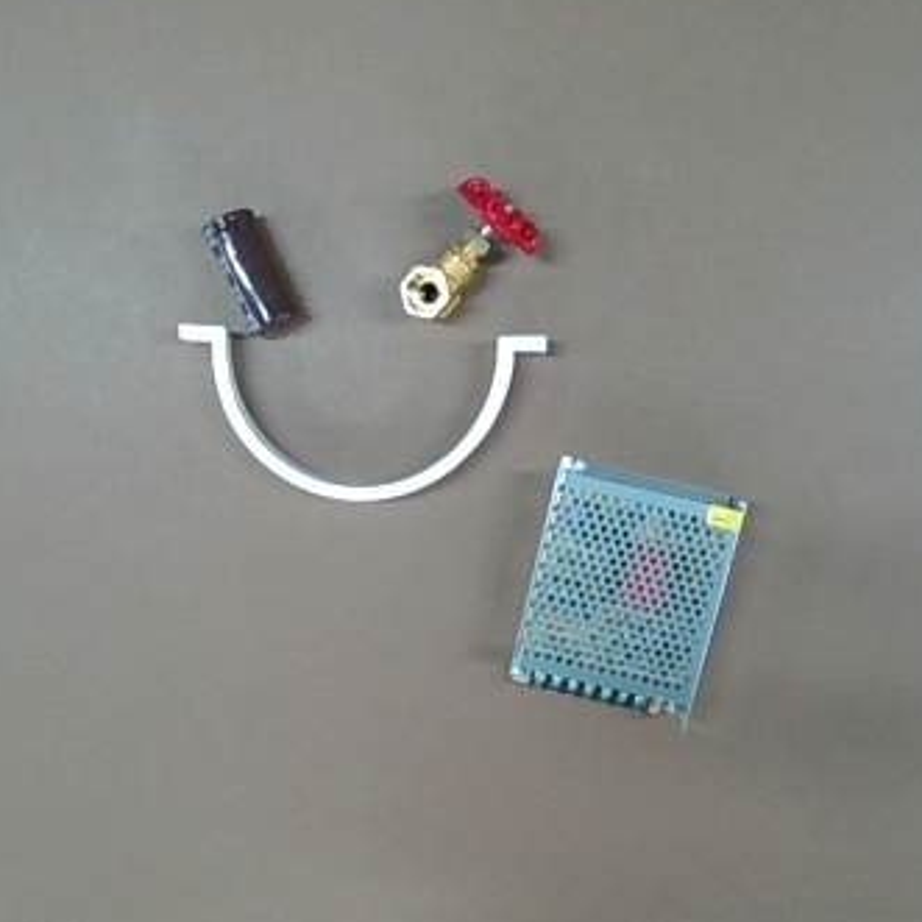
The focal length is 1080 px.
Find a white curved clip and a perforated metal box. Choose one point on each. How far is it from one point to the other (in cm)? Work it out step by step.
White curved clip: at (513, 346), depth ≈ 57.6 cm
Perforated metal box: at (639, 550), depth ≈ 57.8 cm
Offset in the image plane ≈ 12.7 cm
Depth offset = 57.8 - 57.6 = 0.2 cm
Distance = √(offset in the image plane² + depth offset²) = √(12.7² + 0.2²) = 12.7 cm
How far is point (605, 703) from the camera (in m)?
0.610
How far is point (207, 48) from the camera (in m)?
0.574
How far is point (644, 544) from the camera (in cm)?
57.7
